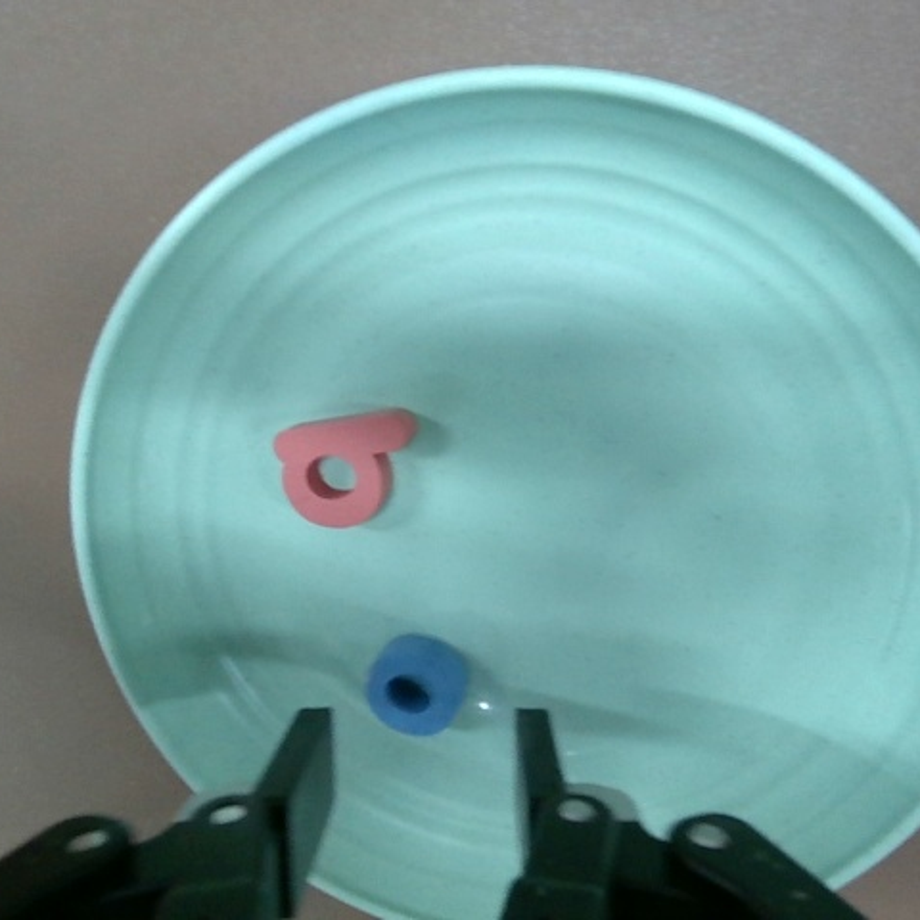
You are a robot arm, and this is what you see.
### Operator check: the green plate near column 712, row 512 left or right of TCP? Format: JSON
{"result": "right"}

